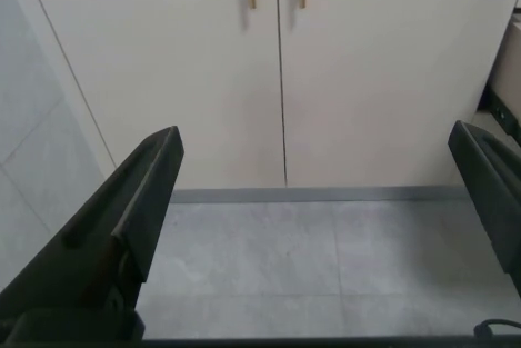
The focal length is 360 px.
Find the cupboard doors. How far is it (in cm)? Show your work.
Position in the image: (381, 59)
Endpoints: (281, 66), (491, 66)
Size in the image = 491 − 281 = 210 px
Physical size ≈ 40.2 cm
Distance from the camera = focal length × physical size ÷ size in the image = 360 × 40.2 ÷ 210 = 68.9 cm
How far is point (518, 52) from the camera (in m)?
0.64
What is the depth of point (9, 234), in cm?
59.3
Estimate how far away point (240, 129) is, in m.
0.80
